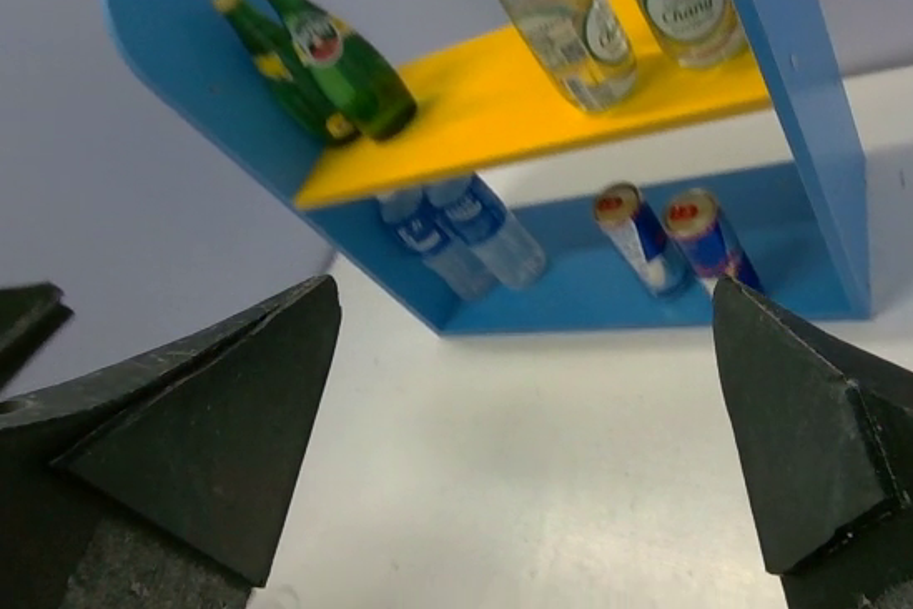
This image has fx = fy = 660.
> The lower-tier can located at column 695, row 223 is how far from the camera? Measure in inches.
21.6
> so is the lower-tier can located at column 695, row 223 left of the tool tip or what
nope
